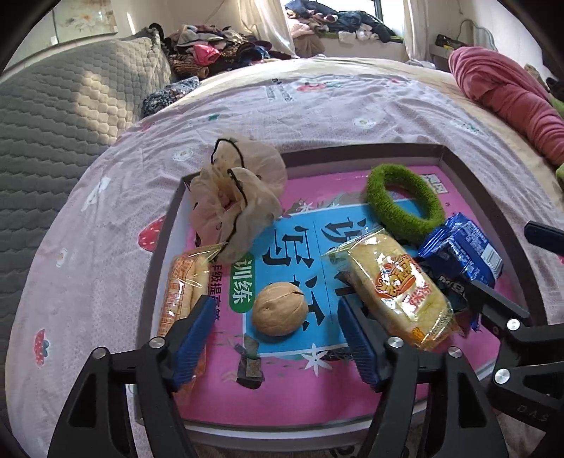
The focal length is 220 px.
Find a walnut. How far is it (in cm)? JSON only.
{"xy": [280, 309], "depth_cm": 11.9}
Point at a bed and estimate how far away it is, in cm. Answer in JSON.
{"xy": [334, 106], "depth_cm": 31.1}
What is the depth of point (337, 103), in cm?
32.1
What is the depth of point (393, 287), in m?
0.11
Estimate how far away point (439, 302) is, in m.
0.10
